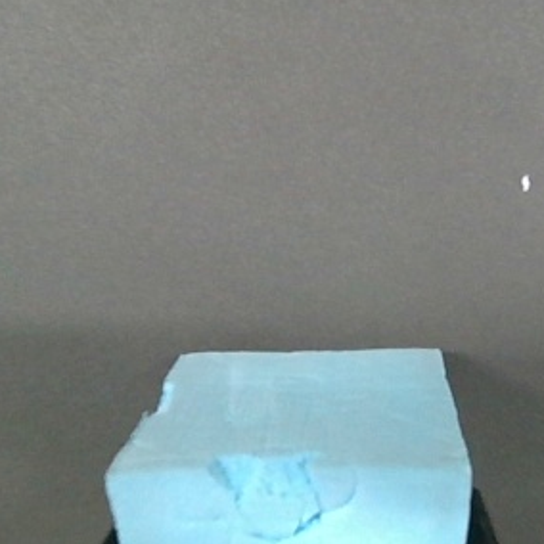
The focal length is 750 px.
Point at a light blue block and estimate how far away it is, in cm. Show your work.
Location: (288, 497)
Opposite edges: (119, 538), (464, 538)
Size in pixels = 464 - 119 = 345 px
Real size ≈ 5.8 cm
Depth = focal length · real size / size in pixels = 750 · 5.8 / 345 = 12.6 cm
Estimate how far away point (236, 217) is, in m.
0.18
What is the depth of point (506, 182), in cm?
18.1
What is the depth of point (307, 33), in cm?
17.7
